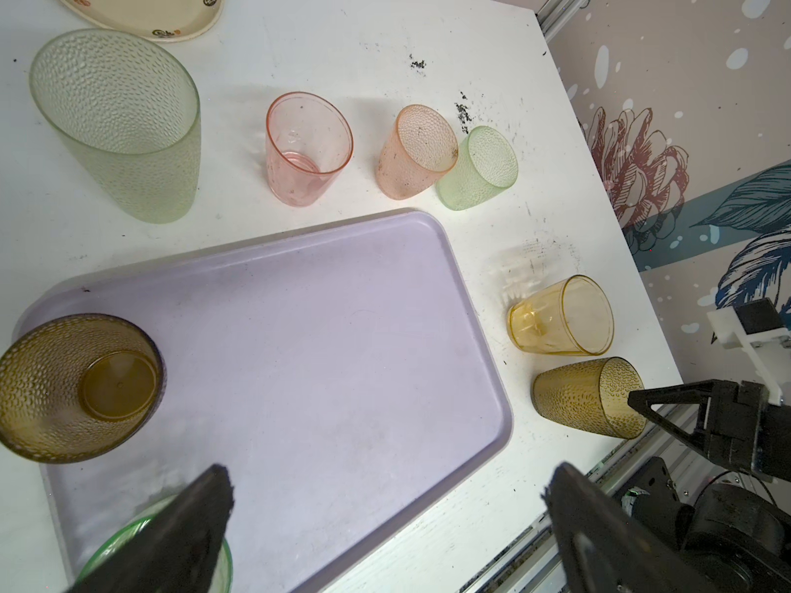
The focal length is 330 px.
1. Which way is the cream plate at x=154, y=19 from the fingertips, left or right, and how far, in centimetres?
Best guess: 22.7 centimetres left.
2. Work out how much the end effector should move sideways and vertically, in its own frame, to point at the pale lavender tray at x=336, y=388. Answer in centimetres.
You'd move 4.9 centimetres left and 13.2 centimetres down.
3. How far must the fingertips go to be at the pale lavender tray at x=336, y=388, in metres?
Approximately 0.228 metres.
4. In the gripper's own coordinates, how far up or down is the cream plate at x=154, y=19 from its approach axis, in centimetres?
The gripper should go 16.2 centimetres up.
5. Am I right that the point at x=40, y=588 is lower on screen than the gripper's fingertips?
Yes.
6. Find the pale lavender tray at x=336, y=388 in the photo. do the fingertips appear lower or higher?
In the photo, the fingertips appear lower than the pale lavender tray at x=336, y=388.
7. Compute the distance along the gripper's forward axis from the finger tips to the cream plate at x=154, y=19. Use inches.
The cream plate at x=154, y=19: 13.3 inches.
